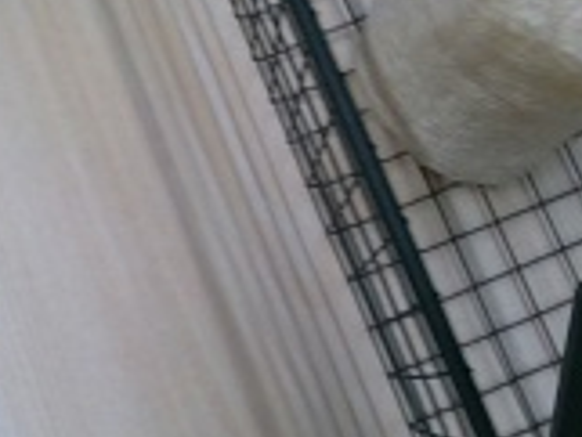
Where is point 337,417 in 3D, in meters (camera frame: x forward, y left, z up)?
(0.204, -0.012, -0.051)

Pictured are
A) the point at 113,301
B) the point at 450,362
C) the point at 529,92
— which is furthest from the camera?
the point at 113,301

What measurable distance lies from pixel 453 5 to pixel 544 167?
0.081 metres

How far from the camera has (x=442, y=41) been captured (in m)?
0.165

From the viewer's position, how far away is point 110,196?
21.2 cm

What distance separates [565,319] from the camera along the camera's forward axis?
0.700 feet

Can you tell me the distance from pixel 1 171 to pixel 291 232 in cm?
8.2

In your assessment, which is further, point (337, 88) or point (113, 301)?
point (113, 301)

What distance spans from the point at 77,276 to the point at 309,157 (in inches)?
2.78

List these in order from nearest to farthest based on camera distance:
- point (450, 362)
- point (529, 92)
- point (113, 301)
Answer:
point (450, 362)
point (529, 92)
point (113, 301)

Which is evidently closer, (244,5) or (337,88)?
(337,88)

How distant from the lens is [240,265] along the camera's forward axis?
0.690ft

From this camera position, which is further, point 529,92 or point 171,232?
point 171,232

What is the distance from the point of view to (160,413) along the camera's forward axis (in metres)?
0.201

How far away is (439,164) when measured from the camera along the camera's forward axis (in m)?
0.208

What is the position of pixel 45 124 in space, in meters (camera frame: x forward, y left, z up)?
(0.215, 0.069, 0.026)

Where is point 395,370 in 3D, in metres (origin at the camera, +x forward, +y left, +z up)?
(0.207, -0.026, -0.040)

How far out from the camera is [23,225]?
0.685 feet

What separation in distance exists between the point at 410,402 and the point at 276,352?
0.037 m

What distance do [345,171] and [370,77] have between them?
0.028 meters

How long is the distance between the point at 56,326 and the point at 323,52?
0.365 ft

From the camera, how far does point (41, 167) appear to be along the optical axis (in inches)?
8.36

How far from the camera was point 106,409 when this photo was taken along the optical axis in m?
0.200
